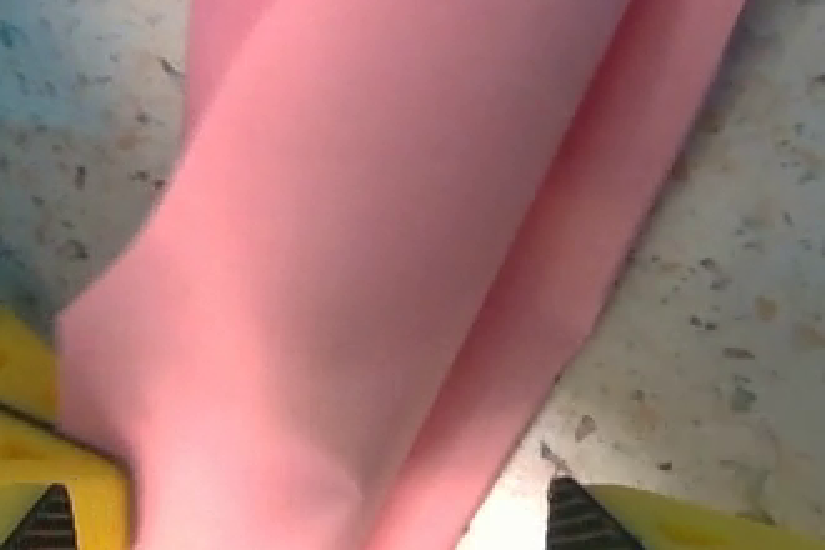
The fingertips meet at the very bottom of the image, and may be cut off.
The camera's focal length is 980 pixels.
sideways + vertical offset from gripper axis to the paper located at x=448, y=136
0.014m right / 0.031m up
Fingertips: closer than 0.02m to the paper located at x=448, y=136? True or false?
false
